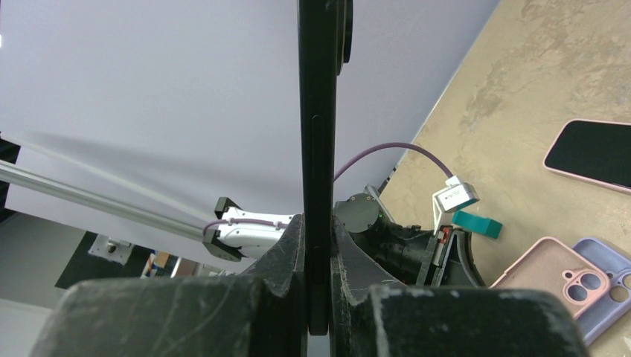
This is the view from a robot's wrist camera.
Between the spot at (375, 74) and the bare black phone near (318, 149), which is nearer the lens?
The bare black phone near (318, 149).

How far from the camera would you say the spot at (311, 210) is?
8.9 centimetres.

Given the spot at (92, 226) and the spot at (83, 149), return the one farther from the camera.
The spot at (92, 226).

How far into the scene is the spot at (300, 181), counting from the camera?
84.0 centimetres.

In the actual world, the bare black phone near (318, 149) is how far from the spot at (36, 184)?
91.0 centimetres.

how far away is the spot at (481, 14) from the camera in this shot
72.6 centimetres.

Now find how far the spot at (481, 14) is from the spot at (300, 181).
57.3 centimetres.

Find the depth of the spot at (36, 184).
72.1 centimetres.

